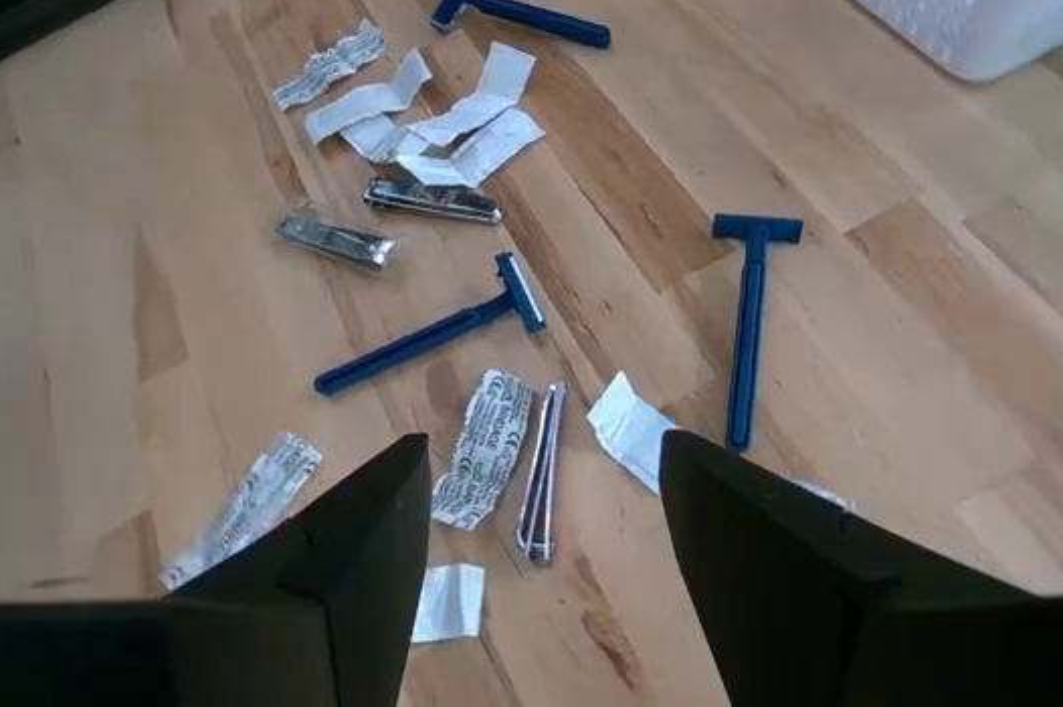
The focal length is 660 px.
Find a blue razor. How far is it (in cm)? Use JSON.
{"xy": [514, 299], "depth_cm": 30.9}
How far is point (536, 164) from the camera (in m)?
0.357
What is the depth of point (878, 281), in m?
0.288
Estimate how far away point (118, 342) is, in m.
0.367
